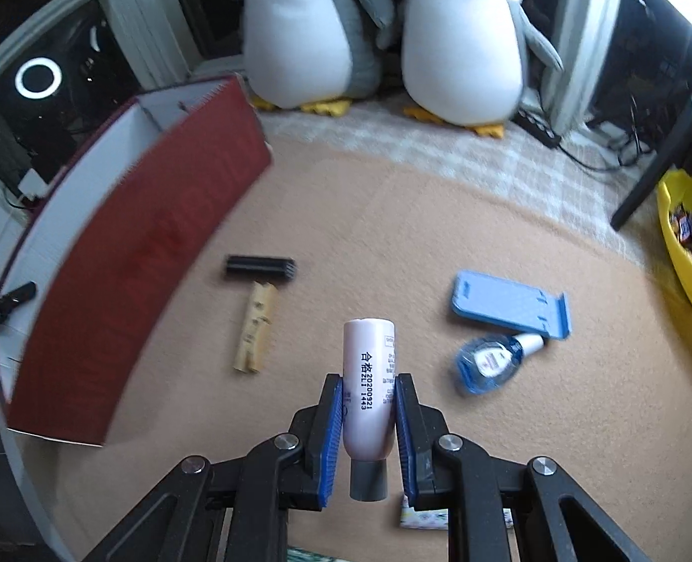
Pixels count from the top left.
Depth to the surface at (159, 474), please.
About 160 mm.
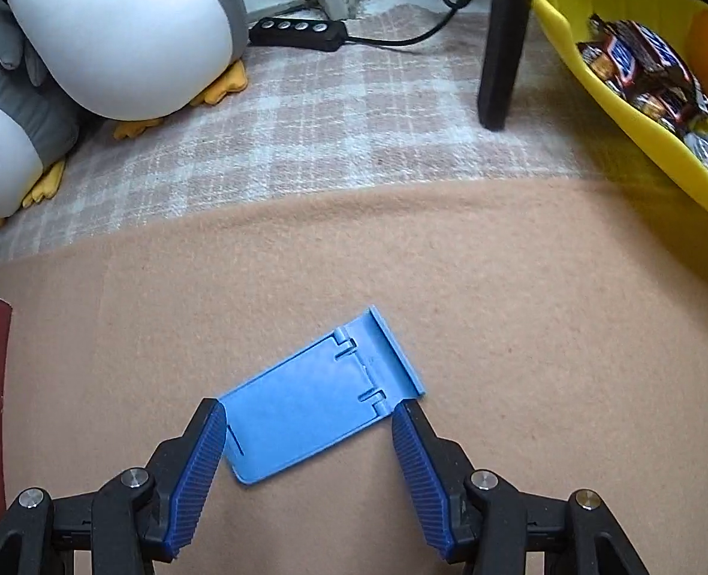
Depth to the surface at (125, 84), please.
About 155 mm.
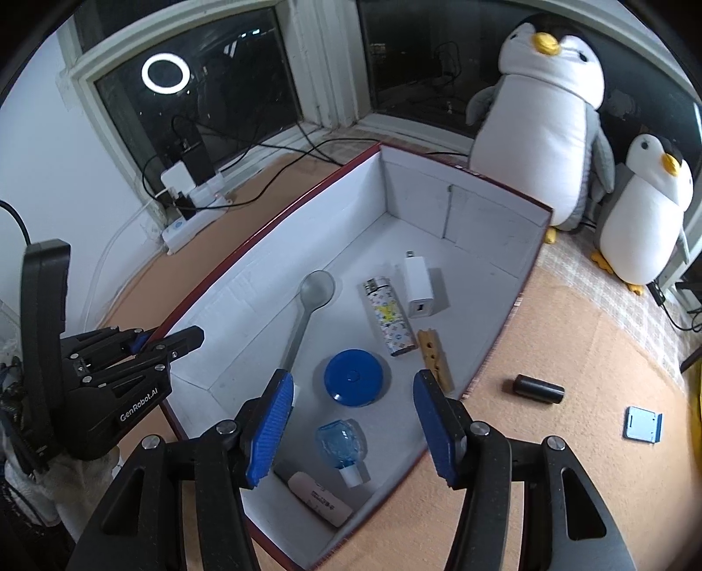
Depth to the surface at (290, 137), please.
About 487 mm.
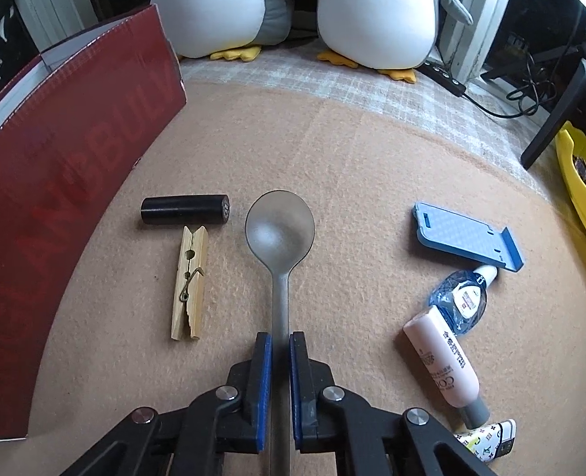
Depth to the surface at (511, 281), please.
About 139 mm.
